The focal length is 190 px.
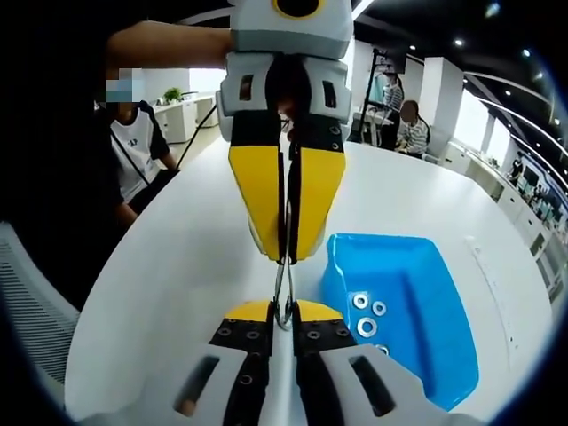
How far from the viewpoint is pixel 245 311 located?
89 mm

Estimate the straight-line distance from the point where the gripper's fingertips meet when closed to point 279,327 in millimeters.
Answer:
34

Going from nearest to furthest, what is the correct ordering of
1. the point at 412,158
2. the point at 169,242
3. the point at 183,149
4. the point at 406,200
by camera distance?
the point at 169,242
the point at 406,200
the point at 412,158
the point at 183,149

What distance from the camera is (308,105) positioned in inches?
3.30

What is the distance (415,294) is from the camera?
15.4 cm

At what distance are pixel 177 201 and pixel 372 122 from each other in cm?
205.3

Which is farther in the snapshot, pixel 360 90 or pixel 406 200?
pixel 360 90

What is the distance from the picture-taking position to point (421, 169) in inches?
19.23

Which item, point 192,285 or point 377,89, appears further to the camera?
point 377,89

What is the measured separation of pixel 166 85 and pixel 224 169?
4.248m

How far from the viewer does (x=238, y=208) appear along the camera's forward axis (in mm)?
258

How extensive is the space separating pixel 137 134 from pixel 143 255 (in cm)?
68.5

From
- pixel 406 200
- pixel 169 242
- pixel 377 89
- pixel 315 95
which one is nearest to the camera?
pixel 315 95

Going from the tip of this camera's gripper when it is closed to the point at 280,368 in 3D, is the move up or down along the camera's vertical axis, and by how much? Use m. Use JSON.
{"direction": "down", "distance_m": 0.054}

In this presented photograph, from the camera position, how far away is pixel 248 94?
0.271ft

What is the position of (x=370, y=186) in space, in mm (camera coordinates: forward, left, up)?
(340, -169, 60)

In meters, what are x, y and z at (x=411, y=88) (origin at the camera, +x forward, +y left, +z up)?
(2.554, -2.660, 2.710)

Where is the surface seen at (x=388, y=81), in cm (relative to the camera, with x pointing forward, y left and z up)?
(119.2, -95.5, 125.5)

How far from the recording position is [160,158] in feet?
2.484

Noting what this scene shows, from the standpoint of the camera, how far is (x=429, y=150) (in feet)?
4.842

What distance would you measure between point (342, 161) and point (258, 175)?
36 mm

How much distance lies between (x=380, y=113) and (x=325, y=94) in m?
2.109

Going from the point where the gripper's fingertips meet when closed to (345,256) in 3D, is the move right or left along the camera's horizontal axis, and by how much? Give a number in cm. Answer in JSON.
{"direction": "right", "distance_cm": 5.2}

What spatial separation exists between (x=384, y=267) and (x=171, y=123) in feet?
11.494

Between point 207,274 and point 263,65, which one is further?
point 207,274

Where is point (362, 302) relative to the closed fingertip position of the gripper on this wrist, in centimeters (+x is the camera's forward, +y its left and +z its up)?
(3.0, -7.0, -1.9)

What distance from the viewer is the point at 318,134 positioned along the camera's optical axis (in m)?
0.079
